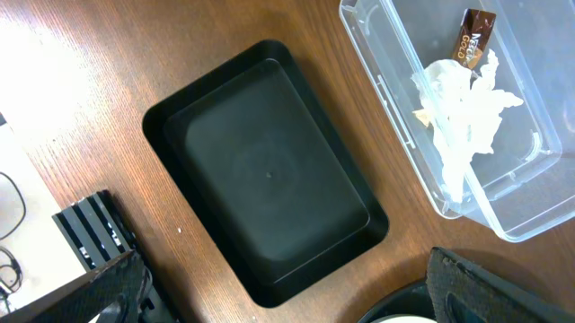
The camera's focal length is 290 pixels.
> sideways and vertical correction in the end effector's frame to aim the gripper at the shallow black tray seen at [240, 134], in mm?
Left by 59mm, then down by 56mm.
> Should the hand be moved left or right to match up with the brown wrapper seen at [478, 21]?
Right.
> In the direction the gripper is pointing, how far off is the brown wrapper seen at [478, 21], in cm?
32.4cm.
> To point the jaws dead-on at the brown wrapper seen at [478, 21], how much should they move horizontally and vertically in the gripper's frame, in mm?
Right by 233mm, then up by 71mm.
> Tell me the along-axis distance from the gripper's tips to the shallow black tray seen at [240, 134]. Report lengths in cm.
27.0cm.
